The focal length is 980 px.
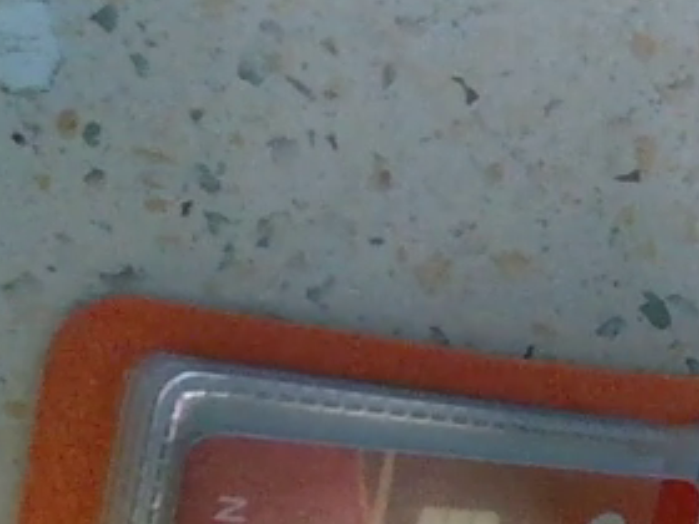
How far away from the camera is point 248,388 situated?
0.304ft

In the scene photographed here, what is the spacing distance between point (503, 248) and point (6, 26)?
0.175ft

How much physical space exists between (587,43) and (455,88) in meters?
0.016

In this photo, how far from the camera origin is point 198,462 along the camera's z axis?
9.2 cm

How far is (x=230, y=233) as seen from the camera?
9.6 cm

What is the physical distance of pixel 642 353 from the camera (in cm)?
11.1

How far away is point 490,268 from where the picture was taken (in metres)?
0.104

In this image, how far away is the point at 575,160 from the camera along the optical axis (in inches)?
4.12

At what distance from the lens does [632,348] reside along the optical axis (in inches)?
4.35

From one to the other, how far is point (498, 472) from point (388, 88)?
0.137 feet

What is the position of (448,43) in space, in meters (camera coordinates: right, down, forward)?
(0.010, -0.022, 0.099)

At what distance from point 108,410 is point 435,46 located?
4.8 centimetres

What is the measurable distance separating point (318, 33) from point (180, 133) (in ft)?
0.054

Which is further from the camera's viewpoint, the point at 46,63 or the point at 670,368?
the point at 670,368

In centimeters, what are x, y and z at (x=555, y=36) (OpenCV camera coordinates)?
(2.2, -2.4, 10.2)

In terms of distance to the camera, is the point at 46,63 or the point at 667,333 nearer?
the point at 46,63

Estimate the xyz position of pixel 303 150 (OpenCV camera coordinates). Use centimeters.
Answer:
(-0.4, -1.1, 9.7)

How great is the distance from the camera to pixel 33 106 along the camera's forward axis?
9.0 cm

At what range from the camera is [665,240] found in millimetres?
109
